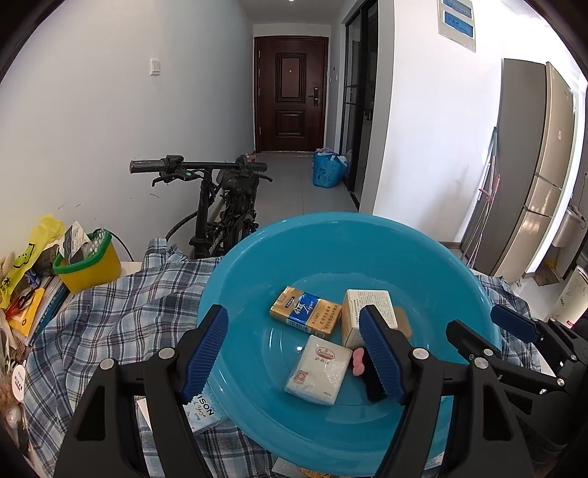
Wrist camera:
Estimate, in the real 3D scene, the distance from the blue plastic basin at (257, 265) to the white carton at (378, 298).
It's about 16.1 cm.
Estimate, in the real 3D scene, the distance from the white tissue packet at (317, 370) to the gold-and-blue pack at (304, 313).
It's about 8.6 cm.
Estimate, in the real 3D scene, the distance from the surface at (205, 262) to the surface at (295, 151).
It's about 384.5 cm.
